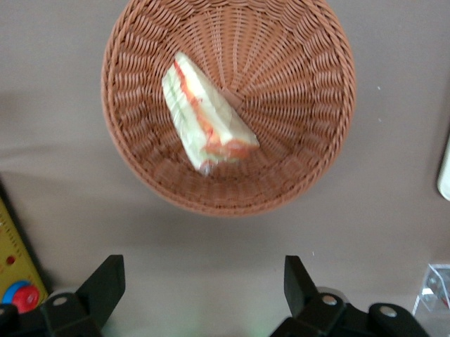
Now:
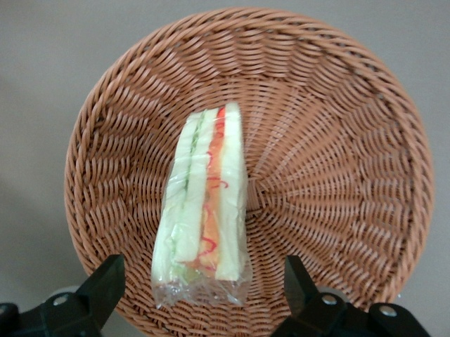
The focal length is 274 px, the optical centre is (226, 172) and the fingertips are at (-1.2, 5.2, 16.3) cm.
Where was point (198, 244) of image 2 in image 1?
[205, 137]
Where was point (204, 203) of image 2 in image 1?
[197, 116]
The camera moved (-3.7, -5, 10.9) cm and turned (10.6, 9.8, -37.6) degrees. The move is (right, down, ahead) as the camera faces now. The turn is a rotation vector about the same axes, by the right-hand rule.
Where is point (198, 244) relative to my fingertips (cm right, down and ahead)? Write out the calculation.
Same point in image 1: (205, 137)
Lens distortion: small
With the camera's turn undone = (205, 137) rotated by (-10.6, -9.8, 37.6) degrees = (171, 164)
Shift in y = 164 - 244 = -80 px
Pixels from centre = 164 - 172 = -8 px
Depth = (focal length * move down - pixels from centre * move ahead) / shift = (274 * (-5) - (-8) * 10.9) / (-80) = (-1370 - (-87.2)) / (-80) = -1282.8 / (-80) = 16.0 cm
Right of the camera = (x - centre x) * depth / focal length = (198 - 226) * 16.0 / 274 = -1.6 cm
Down from the camera = (y - centre y) * depth / focal length = (244 - 172) * 16.0 / 274 = 4.2 cm
From the fingertips = (right, down, depth) - fingertips = (-1.6, 4.2, 16.0) - (-1.2, 5.2, 16.3) = (-0.4, -1.0, -0.3) cm
Between the fingers? maybe
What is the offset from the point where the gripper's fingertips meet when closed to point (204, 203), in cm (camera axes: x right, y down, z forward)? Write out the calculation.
Same point in image 1: (197, 116)
Lens distortion: small
With the camera's turn undone = (197, 116) rotated by (-10.6, -9.8, 37.6) degrees = (178, 143)
Shift in y = 143 - 203 = -60 px
Pixels from centre = 143 - 172 = -29 px
Depth = (focal length * move down - pixels from centre * move ahead) / shift = (274 * (-5) - (-29) * 10.9) / (-60) = (-1370 - (-316.1)) / (-60) = -1053.9 / (-60) = 17.6 cm
Right of the camera = (x - centre x) * depth / focal length = (204 - 226) * 17.6 / 274 = -1.4 cm
Down from the camera = (y - centre y) * depth / focal length = (203 - 172) * 17.6 / 274 = 2.0 cm
From the fingertips = (right, down, depth) - fingertips = (-1.4, 2.0, 17.6) - (-1.2, 5.2, 16.3) = (-0.2, -3.2, 1.3) cm
Between the fingers? no
